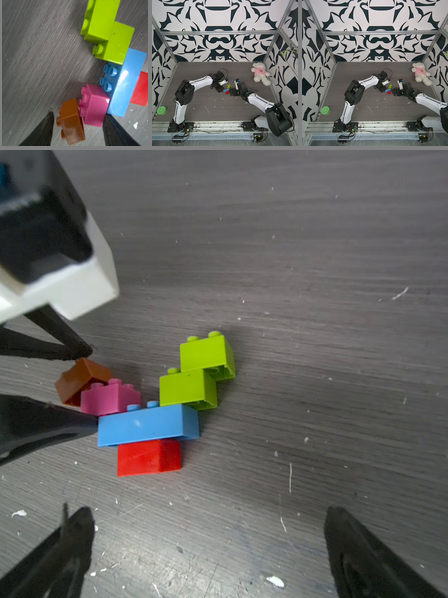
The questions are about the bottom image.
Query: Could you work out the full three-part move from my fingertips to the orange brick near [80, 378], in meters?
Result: Left: 0.104 metres, up: 0.003 metres, forward: 0.102 metres
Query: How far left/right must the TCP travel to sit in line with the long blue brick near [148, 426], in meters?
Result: Left: 0.048 metres
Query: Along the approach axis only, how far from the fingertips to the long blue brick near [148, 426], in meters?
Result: Approx. 0.069 metres
